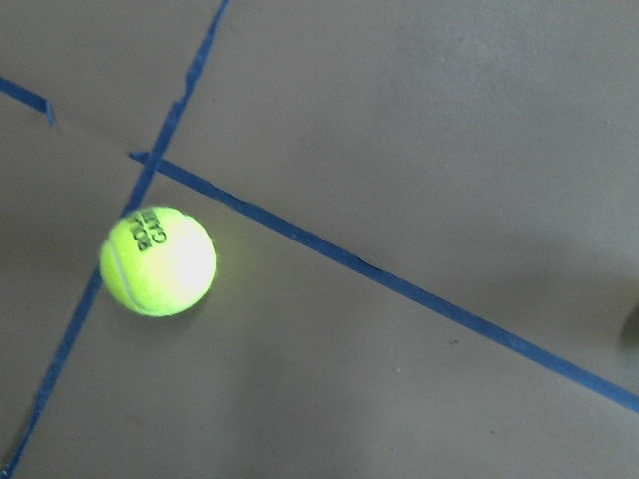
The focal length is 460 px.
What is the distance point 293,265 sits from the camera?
0.323 m

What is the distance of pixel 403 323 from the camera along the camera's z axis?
317 mm

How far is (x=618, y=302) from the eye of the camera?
30.4cm

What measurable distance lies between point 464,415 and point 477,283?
90mm

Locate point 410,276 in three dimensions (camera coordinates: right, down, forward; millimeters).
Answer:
(62, 27, 316)

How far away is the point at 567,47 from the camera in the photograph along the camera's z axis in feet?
1.004

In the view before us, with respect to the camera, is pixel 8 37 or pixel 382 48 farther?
pixel 8 37

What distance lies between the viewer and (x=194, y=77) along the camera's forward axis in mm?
329

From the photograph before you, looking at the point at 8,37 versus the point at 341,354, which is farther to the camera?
the point at 8,37

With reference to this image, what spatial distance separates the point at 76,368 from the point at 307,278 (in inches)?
7.20

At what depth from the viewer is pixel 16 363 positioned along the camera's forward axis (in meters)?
0.342

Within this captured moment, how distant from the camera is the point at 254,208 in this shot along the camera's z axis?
1.067 feet

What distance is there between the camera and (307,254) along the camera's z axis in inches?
12.69

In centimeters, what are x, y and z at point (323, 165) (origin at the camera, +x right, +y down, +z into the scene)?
(0.2, -5.1, 32.1)

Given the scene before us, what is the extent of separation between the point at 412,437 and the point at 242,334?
0.451ft

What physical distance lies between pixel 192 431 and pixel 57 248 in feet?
0.544

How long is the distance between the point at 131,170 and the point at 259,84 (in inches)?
4.37

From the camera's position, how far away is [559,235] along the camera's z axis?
12.10 inches

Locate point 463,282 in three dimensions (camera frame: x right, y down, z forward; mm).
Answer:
(97, 31, 313)

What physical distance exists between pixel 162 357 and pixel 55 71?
0.224 m

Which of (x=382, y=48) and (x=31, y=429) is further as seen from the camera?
(x=31, y=429)
